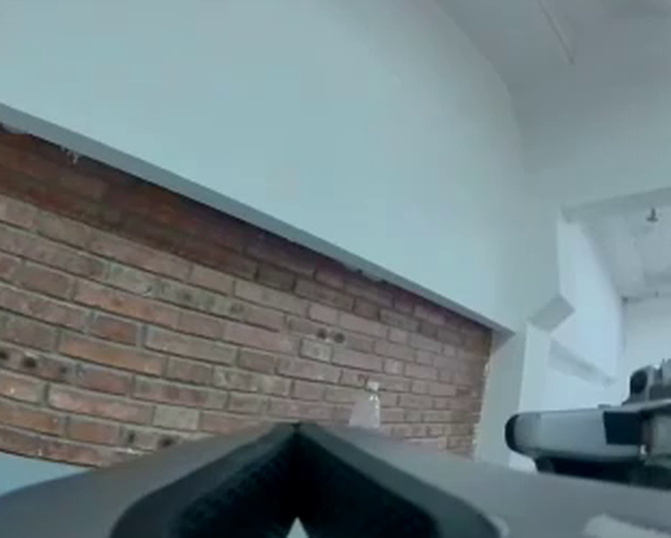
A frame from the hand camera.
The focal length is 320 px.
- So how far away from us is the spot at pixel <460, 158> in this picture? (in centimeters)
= 130.7
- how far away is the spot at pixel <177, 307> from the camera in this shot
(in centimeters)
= 67.5
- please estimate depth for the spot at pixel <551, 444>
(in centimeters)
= 14.7
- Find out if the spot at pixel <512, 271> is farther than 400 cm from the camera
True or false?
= False.
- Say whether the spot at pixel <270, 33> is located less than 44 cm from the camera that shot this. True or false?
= False.
